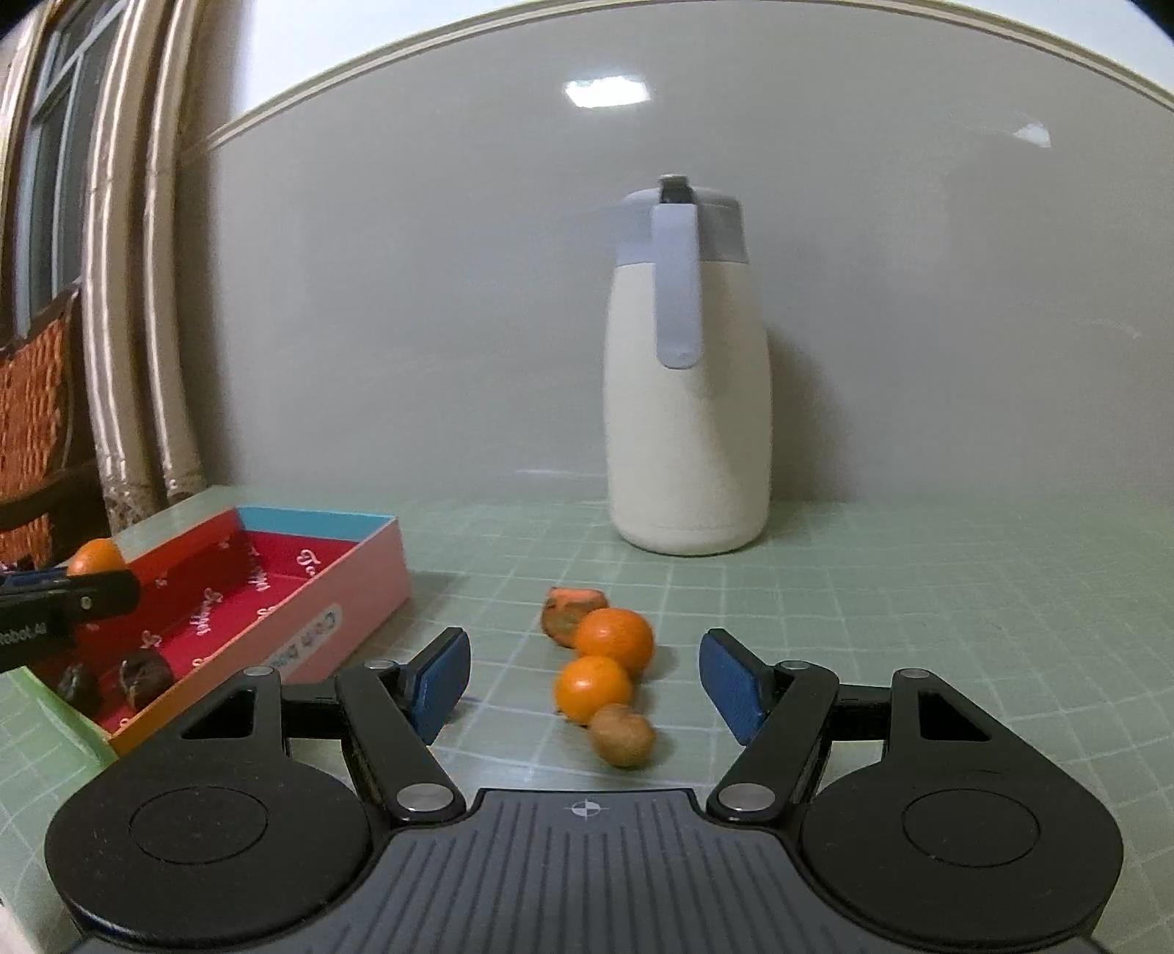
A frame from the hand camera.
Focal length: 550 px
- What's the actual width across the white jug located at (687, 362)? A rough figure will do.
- 0.12 meters.
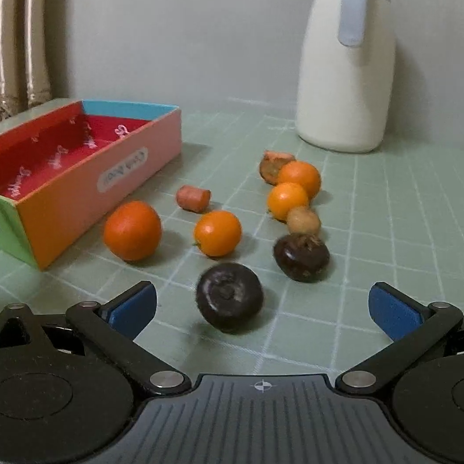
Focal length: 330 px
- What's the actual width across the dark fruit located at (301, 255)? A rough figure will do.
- 0.04 meters.
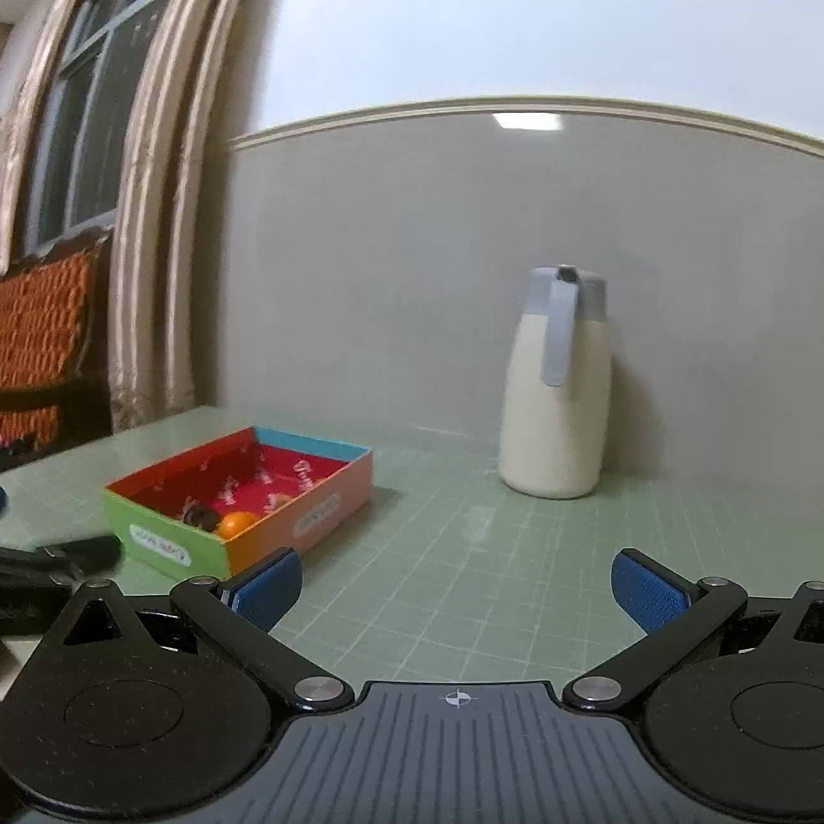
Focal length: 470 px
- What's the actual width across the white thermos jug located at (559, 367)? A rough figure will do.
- 0.12 meters.
